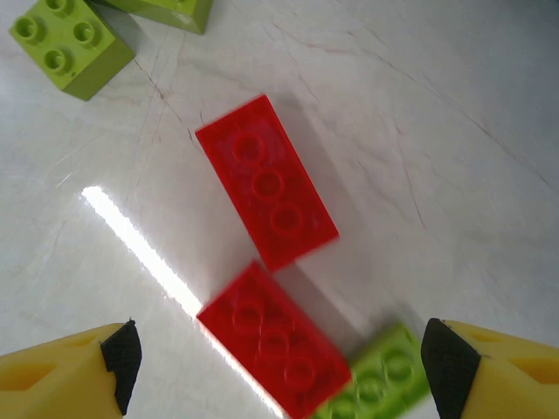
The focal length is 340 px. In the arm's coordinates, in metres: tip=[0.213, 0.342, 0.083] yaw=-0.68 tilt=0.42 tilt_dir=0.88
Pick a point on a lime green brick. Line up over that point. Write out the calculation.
Lime green brick: pixel (376, 384)
Spot straight below the gripper: (279, 291)
Error right in the picture ≈ 0.043 m
Error up in the picture ≈ -0.045 m
Picture right, in the arm's axes = (cos(yaw), sin(yaw)) = (cos(-0.68), sin(-0.68)) = (0.778, -0.629)
Picture up, in the arm's axes = (-sin(yaw), cos(yaw)) = (0.629, 0.778)
Move = error right × picture right + error up × picture up = 0.043 × (0.778, -0.629) + (-0.045) × (0.629, 0.778) = (0.005, -0.062) m
New position = tip + move = (0.213, 0.342) + (0.005, -0.062) = (0.218, 0.280) m
Length of the move = √(0.005² + (-0.062)²) = 0.062 m
Lined up already (within 0.02 m)? 0.062 ≥ 0.02, so no
